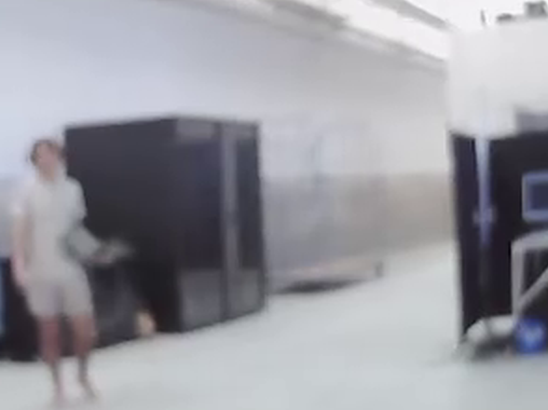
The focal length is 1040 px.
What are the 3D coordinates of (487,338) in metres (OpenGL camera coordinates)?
(1.270, -0.806, -5.972)

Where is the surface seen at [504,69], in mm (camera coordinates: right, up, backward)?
(1608, 928, -6986)

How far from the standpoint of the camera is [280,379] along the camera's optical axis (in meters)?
5.420

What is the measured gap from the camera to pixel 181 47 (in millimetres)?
6458

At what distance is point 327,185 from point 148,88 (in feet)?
6.207

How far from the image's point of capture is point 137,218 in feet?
21.168

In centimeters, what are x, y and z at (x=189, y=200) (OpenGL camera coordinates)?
(-54.4, 2.9, -661.8)

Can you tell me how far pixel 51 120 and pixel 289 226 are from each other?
2325mm

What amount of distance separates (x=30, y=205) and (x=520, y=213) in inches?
106.14

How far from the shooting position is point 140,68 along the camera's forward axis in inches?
244.22

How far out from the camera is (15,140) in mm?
5410

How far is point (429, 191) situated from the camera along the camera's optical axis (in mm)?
8454

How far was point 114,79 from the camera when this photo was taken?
237.28 inches

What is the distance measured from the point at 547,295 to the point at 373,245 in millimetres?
2471

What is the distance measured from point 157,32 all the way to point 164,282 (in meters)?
1.597

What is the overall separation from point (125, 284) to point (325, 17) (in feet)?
7.974

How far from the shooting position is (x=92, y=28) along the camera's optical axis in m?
5.854

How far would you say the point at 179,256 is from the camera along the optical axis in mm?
6599
